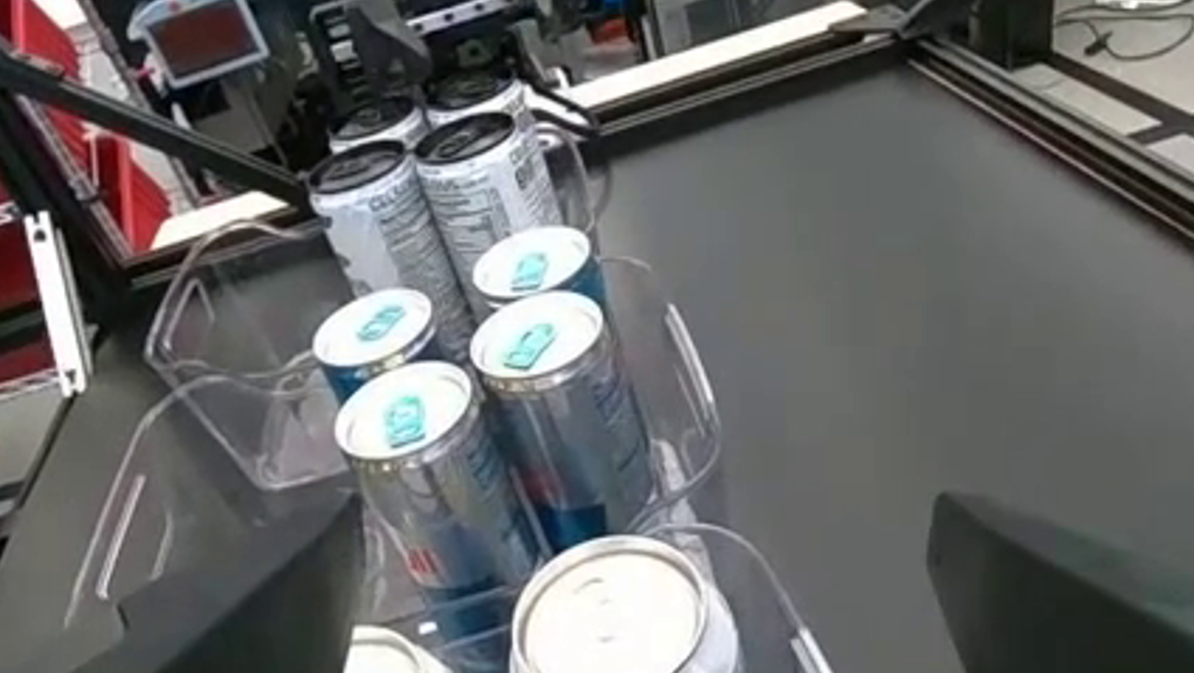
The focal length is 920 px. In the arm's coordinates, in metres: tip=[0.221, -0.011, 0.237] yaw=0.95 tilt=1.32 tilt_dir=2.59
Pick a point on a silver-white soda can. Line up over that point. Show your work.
Silver-white soda can: at (626, 643)
Going straight down, the gripper lands: below the image
Gap right in the image: about -0.028 m
Gap up in the image: about 0.075 m
Image right, in the arm's axes = (cos(yaw), sin(yaw)) = (cos(0.95), sin(0.95)) = (0.582, 0.813)
Image up, in the arm's axes = (-sin(yaw), cos(yaw)) = (-0.813, 0.582)
Move = gap right * image right + gap up * image up = -0.028 * (0.582, 0.813) + 0.075 * (-0.813, 0.582) = (-0.077, 0.021) m
Target = tip + move = (0.221, -0.011) + (-0.077, 0.021) = (0.144, 0.010) m
Length of the move = sqrt((-0.077)^2 + 0.021^2) = 0.080 m
Lined up before the move (within 0.02 m)? 0.080 >= 0.02, so no
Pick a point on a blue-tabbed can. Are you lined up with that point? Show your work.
Blue-tabbed can: at (544, 260)
Going straight down, the gripper lands: below the image
Gap right in the image: about -0.048 m
Gap up in the image: about 0.263 m
Image right, in the arm's axes = (cos(yaw), sin(yaw)) = (cos(0.95), sin(0.95)) = (0.582, 0.813)
Image up, in the arm's axes = (-sin(yaw), cos(yaw)) = (-0.813, 0.582)
Move = gap right * image right + gap up * image up = -0.048 * (0.582, 0.813) + 0.263 * (-0.813, 0.582) = (-0.242, 0.114) m
Target = tip + move = (0.221, -0.011) + (-0.242, 0.114) = (-0.021, 0.103) m
Length of the move = sqrt((-0.242)^2 + 0.114^2) = 0.268 m
Lined up (within 0.02 m)? 0.268 >= 0.02, so no
